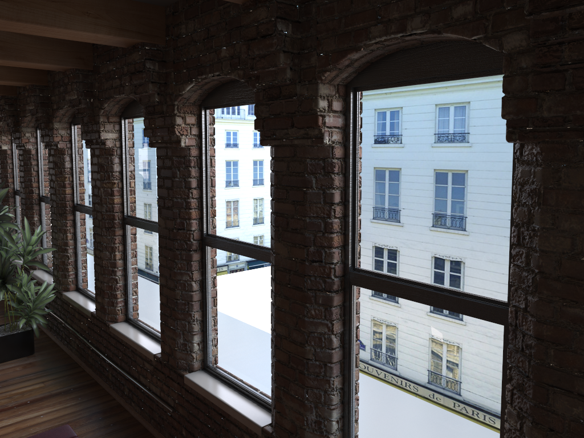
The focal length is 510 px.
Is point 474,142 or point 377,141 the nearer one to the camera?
point 474,142

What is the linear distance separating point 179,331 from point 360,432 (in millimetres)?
1706

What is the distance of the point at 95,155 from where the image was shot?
4.93 m

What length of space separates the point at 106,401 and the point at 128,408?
12.0 inches

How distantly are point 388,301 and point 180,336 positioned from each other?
1976 mm

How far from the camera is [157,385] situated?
4156 millimetres

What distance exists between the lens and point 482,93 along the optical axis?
209 cm

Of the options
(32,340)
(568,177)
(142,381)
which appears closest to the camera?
(568,177)

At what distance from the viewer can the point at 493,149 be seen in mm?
2066

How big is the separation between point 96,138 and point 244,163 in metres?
2.09

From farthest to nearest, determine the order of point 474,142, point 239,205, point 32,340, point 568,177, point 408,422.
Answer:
point 32,340 > point 239,205 > point 408,422 > point 474,142 > point 568,177

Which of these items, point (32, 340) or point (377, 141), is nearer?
point (377, 141)

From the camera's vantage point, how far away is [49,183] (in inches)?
242

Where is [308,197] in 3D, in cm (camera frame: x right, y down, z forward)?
(9, 1, 265)

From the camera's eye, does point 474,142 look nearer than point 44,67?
Yes

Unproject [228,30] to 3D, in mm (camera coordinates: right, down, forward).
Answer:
(-382, -993, 3038)

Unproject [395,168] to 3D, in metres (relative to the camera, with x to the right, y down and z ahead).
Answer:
(0.50, -0.13, 2.45)

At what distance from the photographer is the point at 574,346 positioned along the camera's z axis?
1689mm

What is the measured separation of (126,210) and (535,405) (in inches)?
157

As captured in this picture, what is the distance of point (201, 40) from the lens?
3280 mm

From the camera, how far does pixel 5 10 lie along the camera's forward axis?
9.73ft

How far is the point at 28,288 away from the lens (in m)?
5.95

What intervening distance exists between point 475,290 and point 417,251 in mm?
323
